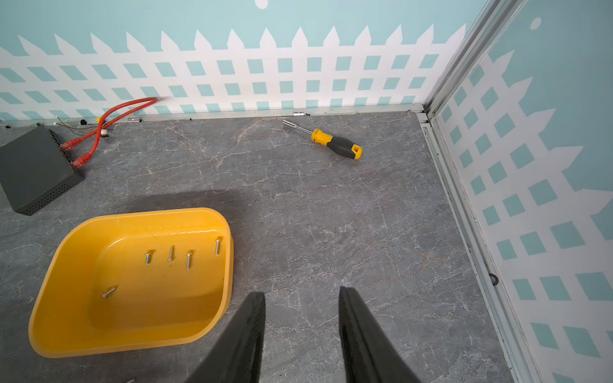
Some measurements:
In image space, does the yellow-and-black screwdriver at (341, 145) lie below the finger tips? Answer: No.
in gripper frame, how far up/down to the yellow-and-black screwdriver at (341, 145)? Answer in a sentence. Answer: It's 40 millimetres down in the gripper's frame.
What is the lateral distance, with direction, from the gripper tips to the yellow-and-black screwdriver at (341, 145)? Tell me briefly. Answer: Looks like 77 millimetres to the right.
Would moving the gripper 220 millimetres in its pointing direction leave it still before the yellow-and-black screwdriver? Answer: Yes
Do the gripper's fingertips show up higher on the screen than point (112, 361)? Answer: Yes.
